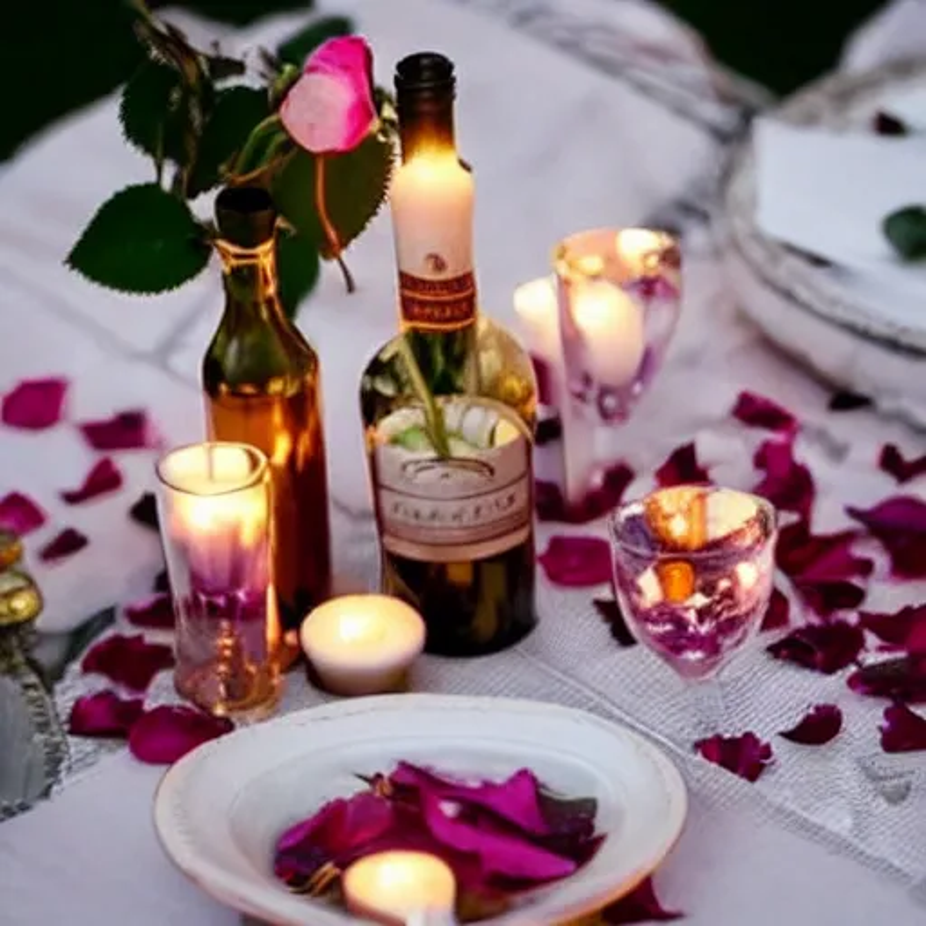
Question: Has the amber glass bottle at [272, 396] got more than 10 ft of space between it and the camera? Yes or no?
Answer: no

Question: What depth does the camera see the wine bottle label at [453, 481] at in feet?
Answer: 4.9 ft

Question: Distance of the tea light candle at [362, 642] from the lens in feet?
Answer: 5.0 ft

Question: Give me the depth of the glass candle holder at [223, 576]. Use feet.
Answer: 4.9 ft

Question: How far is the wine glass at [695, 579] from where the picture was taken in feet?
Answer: 4.7 ft

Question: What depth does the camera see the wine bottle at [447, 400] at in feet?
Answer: 5.0 ft

